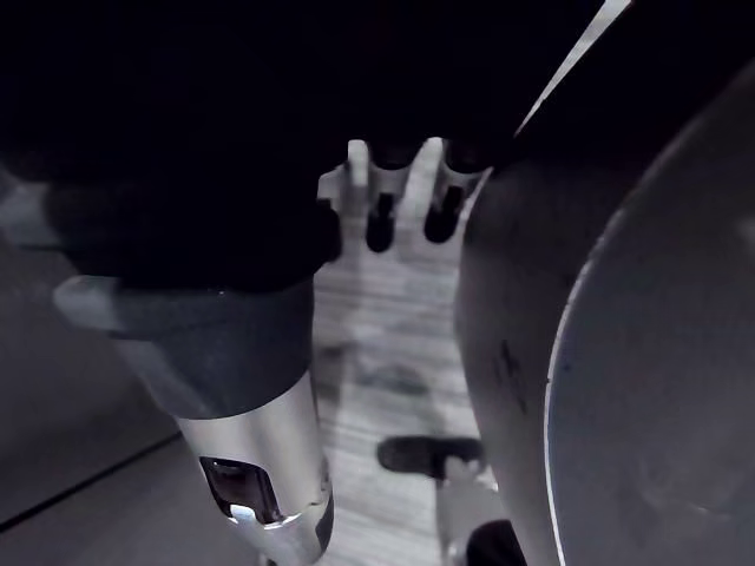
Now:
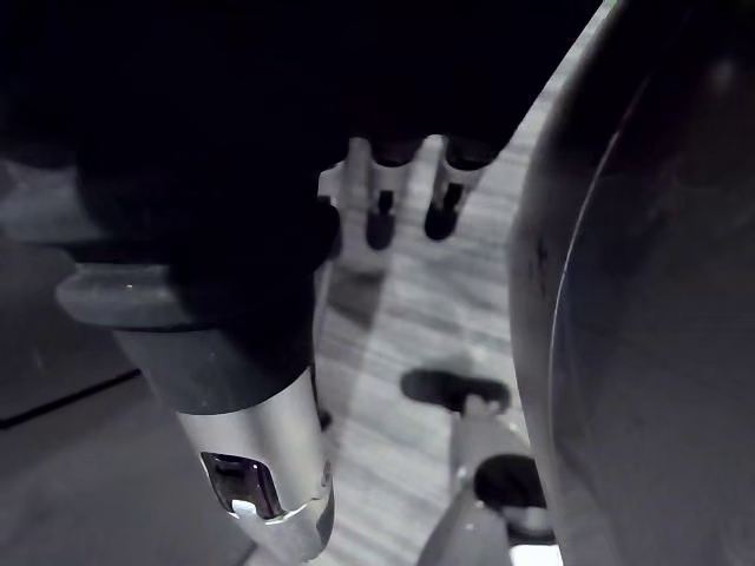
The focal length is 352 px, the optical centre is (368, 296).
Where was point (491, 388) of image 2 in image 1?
[467, 446]
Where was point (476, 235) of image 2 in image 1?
[424, 298]
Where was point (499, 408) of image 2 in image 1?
[479, 467]
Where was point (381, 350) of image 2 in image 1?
[353, 423]
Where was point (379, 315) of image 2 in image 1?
[347, 387]
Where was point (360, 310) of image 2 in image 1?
[328, 384]
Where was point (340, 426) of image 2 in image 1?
hidden
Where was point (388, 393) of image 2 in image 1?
[366, 467]
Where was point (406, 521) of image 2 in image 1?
out of view
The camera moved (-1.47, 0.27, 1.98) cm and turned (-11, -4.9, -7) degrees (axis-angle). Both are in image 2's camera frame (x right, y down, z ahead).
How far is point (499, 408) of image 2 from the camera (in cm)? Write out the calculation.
In image 1: (479, 467)
Lens distortion: small
Without the rotation = (479, 467) rotated by (11, 4.9, 7) degrees = (486, 406)
Shift in x = 486 - 499 = -13 px
Pixels from centre = 486 - 368 = 118 px
Depth = (focal length * move right - pixels from centre * move ahead) / shift = (352 * (-1.47) - 118 * 1.98) / (-13) = (-517.44 - 233.64) / (-13) = -751.08 / (-13) = 57.8 cm
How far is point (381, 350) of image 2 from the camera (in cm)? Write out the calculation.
In image 1: (353, 423)
Lens distortion: small
Without the rotation = (353, 423) rotated by (11, 4.9, 7) degrees = (373, 350)
Shift in x = 373 - 381 = -8 px, too small to triangulate
Depth ~ 63.5 cm
